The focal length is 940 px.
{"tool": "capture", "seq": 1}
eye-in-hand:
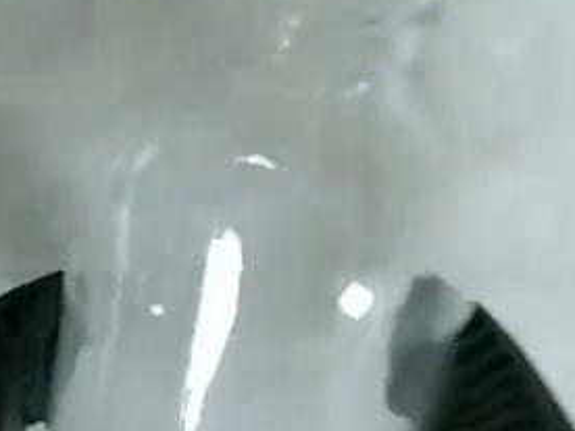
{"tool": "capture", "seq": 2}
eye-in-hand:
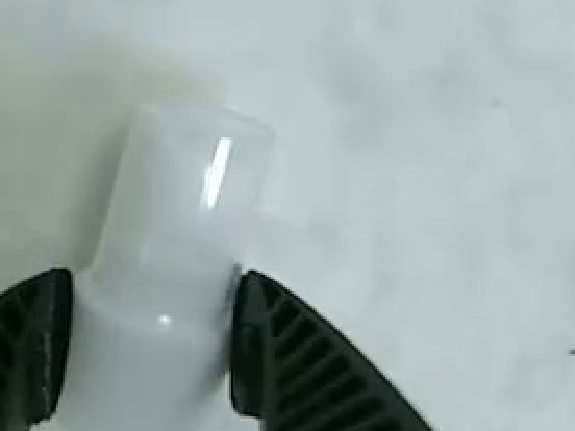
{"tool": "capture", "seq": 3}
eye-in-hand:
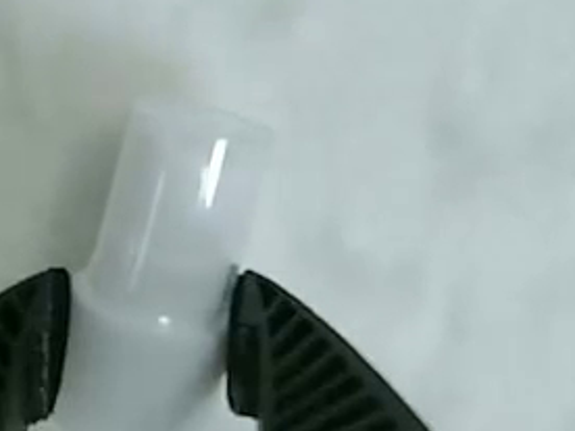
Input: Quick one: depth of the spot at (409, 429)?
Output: About 10.4 centimeters
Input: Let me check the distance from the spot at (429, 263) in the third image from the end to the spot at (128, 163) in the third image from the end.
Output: About 4.3 centimeters
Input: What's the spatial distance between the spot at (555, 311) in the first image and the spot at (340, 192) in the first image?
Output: About 3.5 centimeters
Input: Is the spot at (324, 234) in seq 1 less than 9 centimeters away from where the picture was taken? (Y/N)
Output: N
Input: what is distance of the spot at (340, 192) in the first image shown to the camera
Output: About 12.7 centimeters
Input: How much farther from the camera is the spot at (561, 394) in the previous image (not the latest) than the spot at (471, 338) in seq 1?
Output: 2.6 centimeters
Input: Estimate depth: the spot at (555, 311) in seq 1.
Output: About 13.6 centimeters
